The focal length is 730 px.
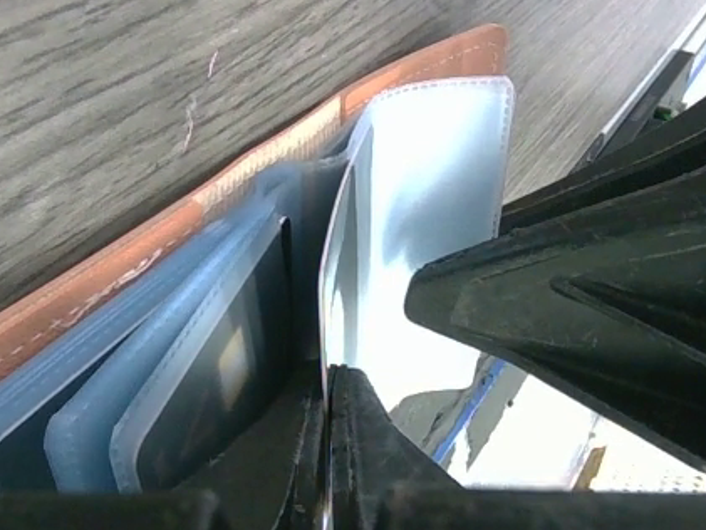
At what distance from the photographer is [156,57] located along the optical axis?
0.098 metres

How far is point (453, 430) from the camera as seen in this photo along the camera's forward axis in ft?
0.952

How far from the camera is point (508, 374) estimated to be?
0.331m

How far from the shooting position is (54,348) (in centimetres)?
9.2

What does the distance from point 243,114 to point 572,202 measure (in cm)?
8.5

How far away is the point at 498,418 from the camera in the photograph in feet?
1.128

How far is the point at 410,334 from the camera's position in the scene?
19.5 cm

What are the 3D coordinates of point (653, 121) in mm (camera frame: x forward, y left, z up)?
(410, -167, 80)

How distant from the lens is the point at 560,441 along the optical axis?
1.912 feet

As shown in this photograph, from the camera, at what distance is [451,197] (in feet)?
0.562

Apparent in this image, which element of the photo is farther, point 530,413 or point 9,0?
point 530,413

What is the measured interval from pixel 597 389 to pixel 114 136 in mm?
116

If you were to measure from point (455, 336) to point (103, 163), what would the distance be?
96 mm

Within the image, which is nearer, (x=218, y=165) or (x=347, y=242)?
(x=218, y=165)

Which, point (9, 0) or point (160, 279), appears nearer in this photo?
point (9, 0)

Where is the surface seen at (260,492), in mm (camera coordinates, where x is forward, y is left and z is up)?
(80, 10, -26)

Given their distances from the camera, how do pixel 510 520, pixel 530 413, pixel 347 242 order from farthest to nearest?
pixel 530 413
pixel 347 242
pixel 510 520

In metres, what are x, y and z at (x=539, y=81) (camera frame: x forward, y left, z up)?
(0.244, -0.062, 0.061)

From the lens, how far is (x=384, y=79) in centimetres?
15.2

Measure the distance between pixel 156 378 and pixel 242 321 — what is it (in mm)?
23

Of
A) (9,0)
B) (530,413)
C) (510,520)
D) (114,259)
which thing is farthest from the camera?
(530,413)

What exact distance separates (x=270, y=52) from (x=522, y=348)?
8.6cm

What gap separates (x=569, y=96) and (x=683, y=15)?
0.214 metres
